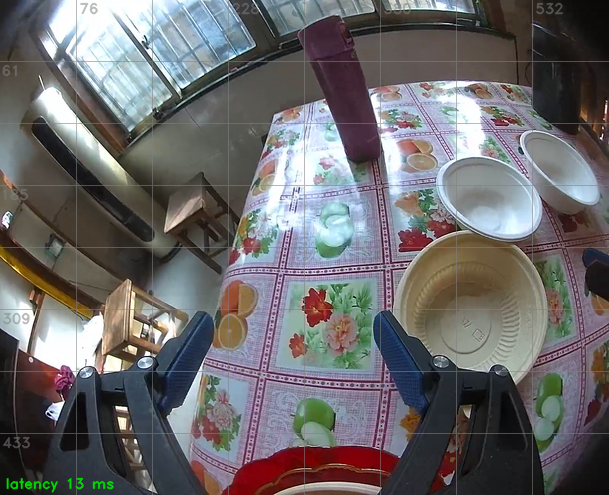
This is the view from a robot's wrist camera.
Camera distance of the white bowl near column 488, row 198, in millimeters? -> 211
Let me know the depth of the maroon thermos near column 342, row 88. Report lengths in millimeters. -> 244
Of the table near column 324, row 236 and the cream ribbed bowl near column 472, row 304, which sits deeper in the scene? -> table
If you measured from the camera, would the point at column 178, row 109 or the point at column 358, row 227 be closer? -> point at column 358, row 227
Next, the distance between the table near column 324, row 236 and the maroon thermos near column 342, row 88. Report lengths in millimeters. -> 197
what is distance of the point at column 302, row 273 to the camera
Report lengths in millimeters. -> 270
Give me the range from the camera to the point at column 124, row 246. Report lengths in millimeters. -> 1625
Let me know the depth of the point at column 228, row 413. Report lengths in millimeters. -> 196
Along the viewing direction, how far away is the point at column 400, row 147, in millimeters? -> 321
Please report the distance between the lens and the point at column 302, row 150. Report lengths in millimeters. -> 407
